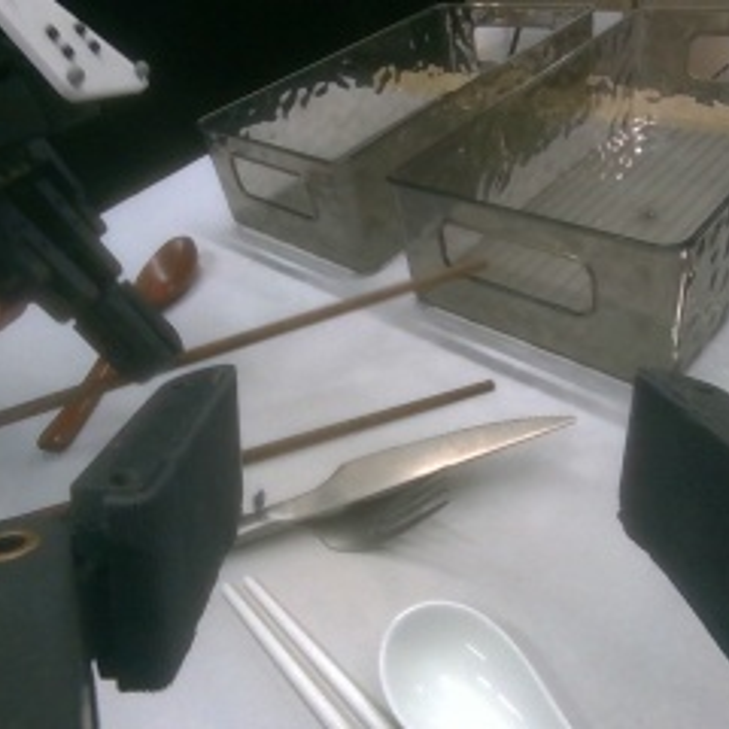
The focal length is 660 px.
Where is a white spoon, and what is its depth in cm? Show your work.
Pixel: (460, 678)
Endpoints: (381, 665), (530, 665)
Size in pixels = 530 - 381 = 149 px
Actual size ≈ 4.6 cm
Depth = focal length · actual size / size in pixels = 660 · 4.6 / 149 = 20.4 cm
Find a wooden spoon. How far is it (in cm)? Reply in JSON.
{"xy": [165, 280], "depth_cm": 42.6}
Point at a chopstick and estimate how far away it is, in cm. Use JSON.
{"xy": [335, 703], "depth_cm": 21.9}
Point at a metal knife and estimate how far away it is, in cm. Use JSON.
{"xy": [399, 466], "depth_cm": 26.6}
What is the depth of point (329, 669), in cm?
22.7
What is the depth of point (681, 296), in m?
0.253
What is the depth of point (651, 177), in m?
0.417
